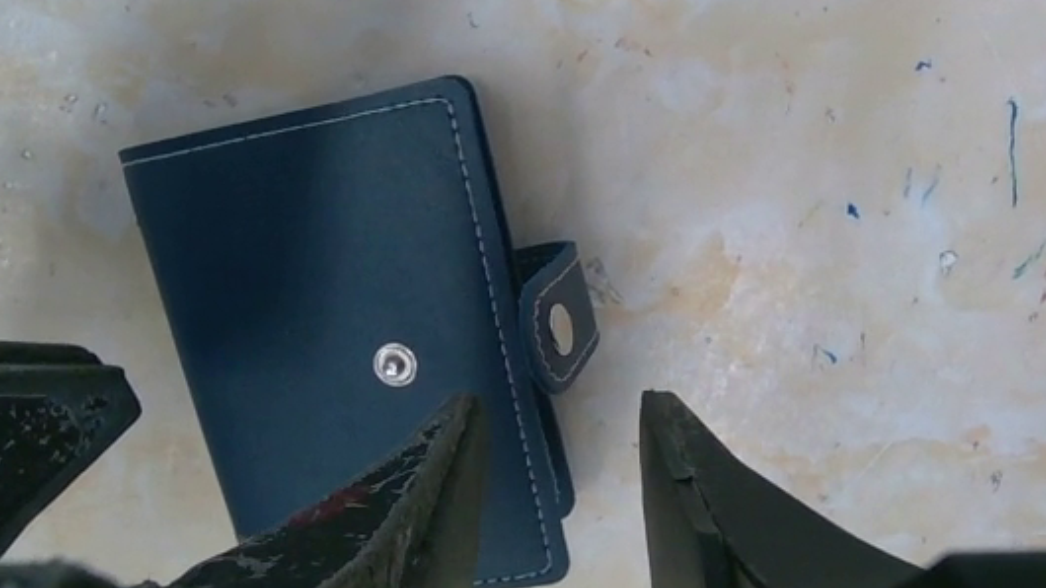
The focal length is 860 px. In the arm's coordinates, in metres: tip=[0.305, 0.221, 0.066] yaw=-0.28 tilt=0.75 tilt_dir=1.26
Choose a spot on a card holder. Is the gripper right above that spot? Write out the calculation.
Card holder: pixel (358, 302)
Where the gripper would land: (565, 398)
Gap right in the picture ≈ -0.041 m
Gap up in the picture ≈ 0.015 m
Picture right, in the arm's axes = (cos(yaw), sin(yaw)) = (cos(-0.28), sin(-0.28)) = (0.961, -0.276)
Picture up, in the arm's axes = (-sin(yaw), cos(yaw)) = (0.276, 0.961)
Move = gap right × picture right + gap up × picture up = -0.041 × (0.961, -0.276) + 0.015 × (0.276, 0.961) = (-0.035, 0.026) m
New position = tip + move = (0.305, 0.221) + (-0.035, 0.026) = (0.270, 0.247) m
Length of the move = √((-0.035)² + 0.026²) = 0.044 m
Lined up (within 0.02 m)? 0.044 ≥ 0.02, so no
